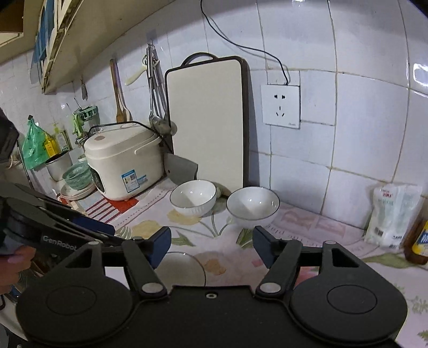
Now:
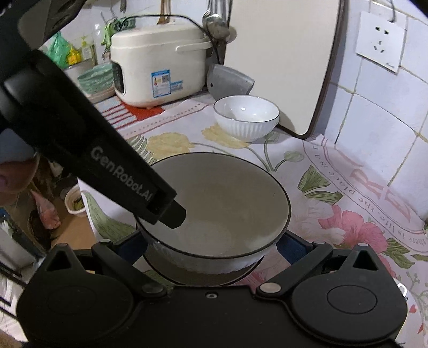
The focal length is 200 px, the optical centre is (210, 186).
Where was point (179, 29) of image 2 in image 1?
[134, 134]
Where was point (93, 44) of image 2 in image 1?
[64, 129]
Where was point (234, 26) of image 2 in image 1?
[174, 121]
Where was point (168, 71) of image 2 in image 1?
[134, 170]
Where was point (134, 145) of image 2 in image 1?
[122, 235]
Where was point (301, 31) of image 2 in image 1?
[220, 119]
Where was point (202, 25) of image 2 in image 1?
[150, 124]
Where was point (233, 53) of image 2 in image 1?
[178, 144]
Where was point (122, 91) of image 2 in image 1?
[103, 191]
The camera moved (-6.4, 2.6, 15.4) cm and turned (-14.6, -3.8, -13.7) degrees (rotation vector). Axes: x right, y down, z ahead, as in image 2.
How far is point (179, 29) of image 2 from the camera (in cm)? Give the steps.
Match in image 1: (134, 134)
Lens distortion: too large to triangulate
Depth ≈ 34.7 cm
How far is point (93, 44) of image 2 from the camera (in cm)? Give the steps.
Match in image 1: (64, 129)
Lens distortion: too large to triangulate
Depth ≈ 110.2 cm
